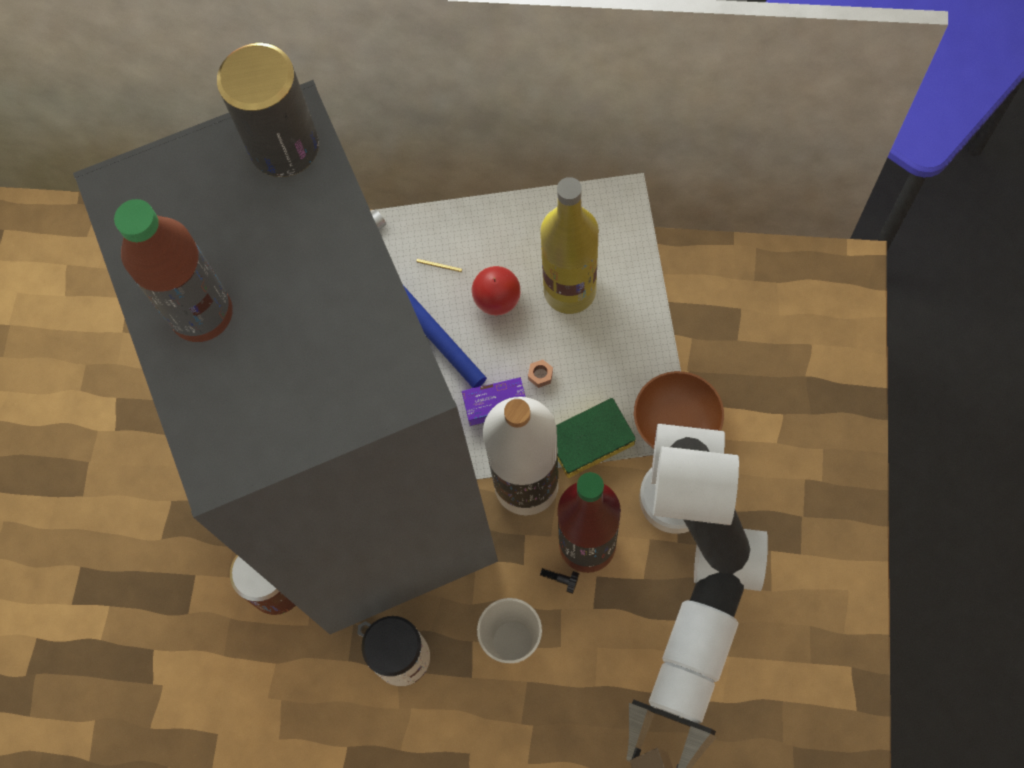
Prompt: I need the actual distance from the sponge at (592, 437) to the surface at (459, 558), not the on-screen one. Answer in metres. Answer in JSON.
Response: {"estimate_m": 0.26}

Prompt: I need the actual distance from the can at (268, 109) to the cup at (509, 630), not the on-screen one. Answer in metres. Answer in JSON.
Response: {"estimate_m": 0.83}

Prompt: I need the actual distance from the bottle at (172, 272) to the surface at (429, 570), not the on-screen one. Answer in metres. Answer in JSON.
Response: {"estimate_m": 0.68}

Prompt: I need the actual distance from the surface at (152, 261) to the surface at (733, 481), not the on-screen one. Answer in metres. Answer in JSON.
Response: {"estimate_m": 0.61}

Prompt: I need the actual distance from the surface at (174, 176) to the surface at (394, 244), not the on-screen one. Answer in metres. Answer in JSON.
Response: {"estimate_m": 0.69}

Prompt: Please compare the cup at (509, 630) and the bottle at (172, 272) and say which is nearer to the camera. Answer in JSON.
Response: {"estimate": "bottle"}

